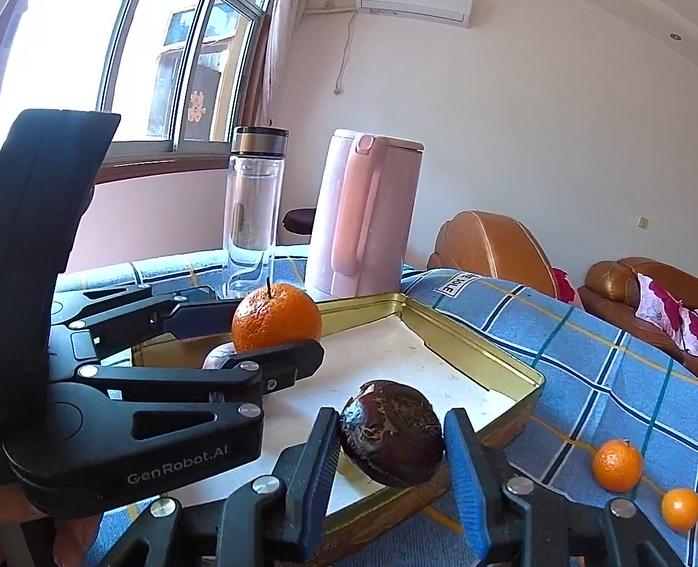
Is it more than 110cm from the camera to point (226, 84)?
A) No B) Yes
B
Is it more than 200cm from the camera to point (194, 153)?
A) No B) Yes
A
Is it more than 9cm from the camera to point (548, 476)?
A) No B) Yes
B
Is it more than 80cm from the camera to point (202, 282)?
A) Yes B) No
B
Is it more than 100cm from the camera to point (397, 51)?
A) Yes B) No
A
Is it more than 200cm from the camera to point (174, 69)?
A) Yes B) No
B
